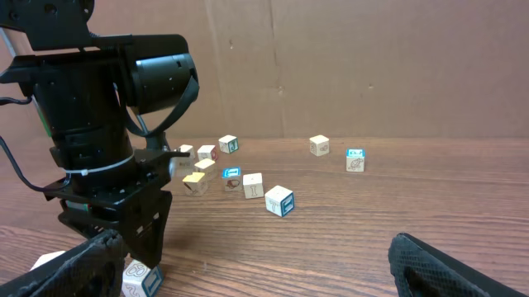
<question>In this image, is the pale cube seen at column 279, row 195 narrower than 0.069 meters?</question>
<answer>yes</answer>
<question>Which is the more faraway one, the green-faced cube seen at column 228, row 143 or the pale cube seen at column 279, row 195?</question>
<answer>the green-faced cube</answer>
